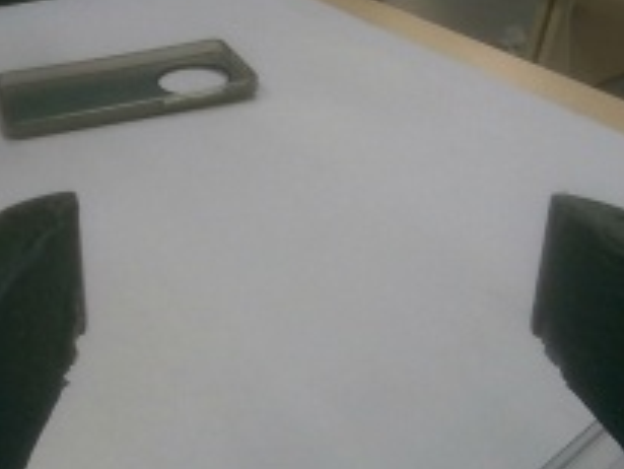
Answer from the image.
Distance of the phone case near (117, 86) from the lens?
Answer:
approximately 429 mm
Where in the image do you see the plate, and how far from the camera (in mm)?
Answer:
not in view
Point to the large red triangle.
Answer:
no large red triangle visible
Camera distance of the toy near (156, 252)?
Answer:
not in this picture
